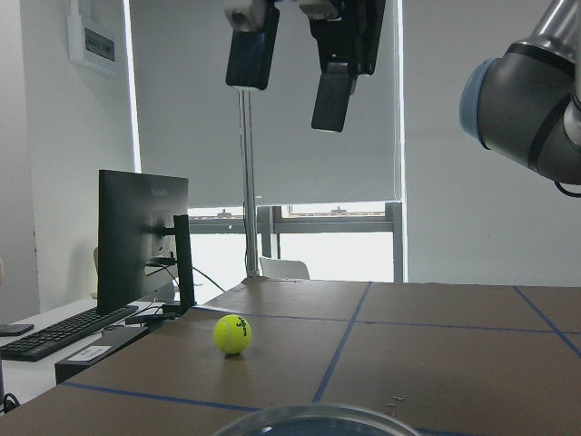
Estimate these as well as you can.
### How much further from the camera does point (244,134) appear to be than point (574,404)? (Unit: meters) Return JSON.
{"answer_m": 0.84}

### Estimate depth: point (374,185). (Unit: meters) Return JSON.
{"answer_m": 2.50}

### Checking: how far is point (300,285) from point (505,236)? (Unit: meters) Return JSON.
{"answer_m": 1.49}

